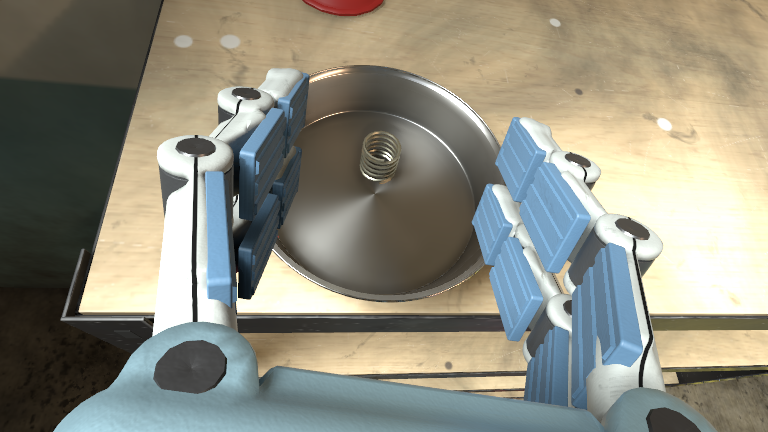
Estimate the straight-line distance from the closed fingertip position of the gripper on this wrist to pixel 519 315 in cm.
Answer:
5.9

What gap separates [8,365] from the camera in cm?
129.2

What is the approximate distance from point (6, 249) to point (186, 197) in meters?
1.402

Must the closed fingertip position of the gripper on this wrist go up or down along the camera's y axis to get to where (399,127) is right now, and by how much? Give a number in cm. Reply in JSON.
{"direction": "up", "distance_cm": 4.6}

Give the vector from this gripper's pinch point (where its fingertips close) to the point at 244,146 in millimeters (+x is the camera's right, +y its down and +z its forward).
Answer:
(-37, -2, -52)

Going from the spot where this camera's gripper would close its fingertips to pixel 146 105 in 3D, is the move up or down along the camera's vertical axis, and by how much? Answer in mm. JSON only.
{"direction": "up", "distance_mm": 57}

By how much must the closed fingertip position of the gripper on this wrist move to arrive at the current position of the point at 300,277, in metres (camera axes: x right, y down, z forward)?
(-0.052, 0.048, 0.095)

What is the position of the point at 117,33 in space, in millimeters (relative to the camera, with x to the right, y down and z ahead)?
(-333, -228, 537)

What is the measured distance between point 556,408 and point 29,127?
2.890 ft

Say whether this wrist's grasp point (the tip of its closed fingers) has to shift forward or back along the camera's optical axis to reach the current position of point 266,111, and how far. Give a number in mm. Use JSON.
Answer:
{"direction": "back", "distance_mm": 31}

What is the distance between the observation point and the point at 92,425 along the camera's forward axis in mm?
42

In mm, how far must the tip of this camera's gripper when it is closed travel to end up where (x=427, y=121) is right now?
149

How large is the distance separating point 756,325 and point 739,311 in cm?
4.7

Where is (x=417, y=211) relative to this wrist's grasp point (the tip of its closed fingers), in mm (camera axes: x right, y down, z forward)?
(15, 11, 113)

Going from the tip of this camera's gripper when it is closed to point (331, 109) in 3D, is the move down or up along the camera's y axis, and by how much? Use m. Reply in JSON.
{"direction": "up", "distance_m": 0.056}

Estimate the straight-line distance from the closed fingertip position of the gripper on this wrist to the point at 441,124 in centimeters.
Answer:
14.6

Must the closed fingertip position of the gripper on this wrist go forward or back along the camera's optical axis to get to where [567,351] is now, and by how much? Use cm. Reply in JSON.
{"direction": "back", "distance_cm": 4.4}

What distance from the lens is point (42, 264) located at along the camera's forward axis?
4.001ft

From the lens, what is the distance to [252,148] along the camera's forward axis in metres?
0.097

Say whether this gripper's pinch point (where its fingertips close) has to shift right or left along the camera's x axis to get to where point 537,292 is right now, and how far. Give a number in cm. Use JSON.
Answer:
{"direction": "right", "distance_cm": 3.8}
